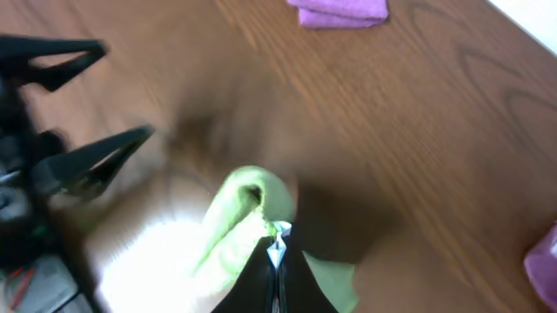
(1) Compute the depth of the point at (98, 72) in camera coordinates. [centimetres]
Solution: ~45 centimetres
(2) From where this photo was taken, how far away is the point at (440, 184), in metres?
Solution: ~0.39 metres
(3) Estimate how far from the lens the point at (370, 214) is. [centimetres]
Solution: ~38 centimetres
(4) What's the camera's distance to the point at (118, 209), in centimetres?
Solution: ~39 centimetres
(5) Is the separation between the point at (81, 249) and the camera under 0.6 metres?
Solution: Yes
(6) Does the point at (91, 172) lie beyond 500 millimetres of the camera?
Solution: No
